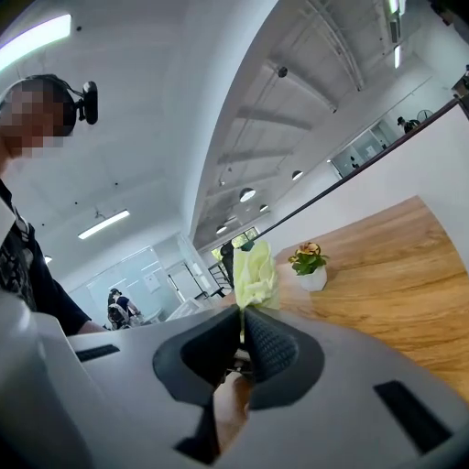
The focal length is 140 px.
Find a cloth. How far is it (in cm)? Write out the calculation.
Location: (256, 270)
Endpoints: (233, 275), (275, 273)
Span in the image = √((275 − 233)² + (275 − 273)²) = 42 px
True span ≈ 3.6 cm
Depth = focal length × true span ÷ span in the image = 140 × 3.6 ÷ 42 = 12.0 cm
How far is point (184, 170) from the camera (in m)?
2.377
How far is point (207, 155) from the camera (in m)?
1.624
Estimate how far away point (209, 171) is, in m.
1.981
